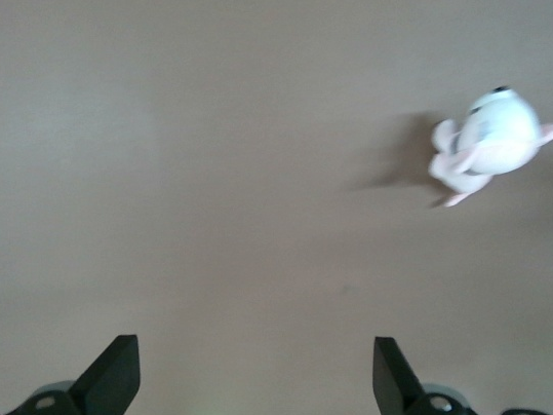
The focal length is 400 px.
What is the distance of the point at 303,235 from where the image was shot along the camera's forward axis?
664mm

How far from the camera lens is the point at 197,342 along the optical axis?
2.222 ft

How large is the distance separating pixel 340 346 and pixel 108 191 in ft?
1.544

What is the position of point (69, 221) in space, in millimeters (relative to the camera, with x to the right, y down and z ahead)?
(-326, 22, 626)

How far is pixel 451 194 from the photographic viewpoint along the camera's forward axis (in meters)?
0.676

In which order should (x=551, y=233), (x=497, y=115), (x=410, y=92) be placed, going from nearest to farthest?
(x=497, y=115) → (x=410, y=92) → (x=551, y=233)

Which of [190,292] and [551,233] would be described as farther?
[551,233]

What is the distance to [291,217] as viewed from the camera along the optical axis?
0.657m

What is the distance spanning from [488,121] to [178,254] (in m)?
0.493

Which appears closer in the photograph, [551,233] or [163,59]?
[163,59]

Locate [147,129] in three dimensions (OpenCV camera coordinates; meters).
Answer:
(-0.199, -0.120, 0.615)

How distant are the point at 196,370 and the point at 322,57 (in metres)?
0.562

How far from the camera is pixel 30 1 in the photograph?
0.574 meters

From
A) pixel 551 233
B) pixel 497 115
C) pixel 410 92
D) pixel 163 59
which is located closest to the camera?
pixel 497 115

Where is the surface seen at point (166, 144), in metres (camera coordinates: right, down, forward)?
(-0.171, -0.098, 0.621)

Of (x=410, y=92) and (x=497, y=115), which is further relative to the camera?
(x=410, y=92)

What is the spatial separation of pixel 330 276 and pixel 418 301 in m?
0.168

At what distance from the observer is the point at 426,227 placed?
2.235 ft

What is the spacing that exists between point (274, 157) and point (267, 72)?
0.132m

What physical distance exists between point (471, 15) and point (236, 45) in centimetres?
38.1

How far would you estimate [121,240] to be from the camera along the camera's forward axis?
0.639m

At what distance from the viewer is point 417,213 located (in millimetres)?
676

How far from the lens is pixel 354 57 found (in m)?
0.627
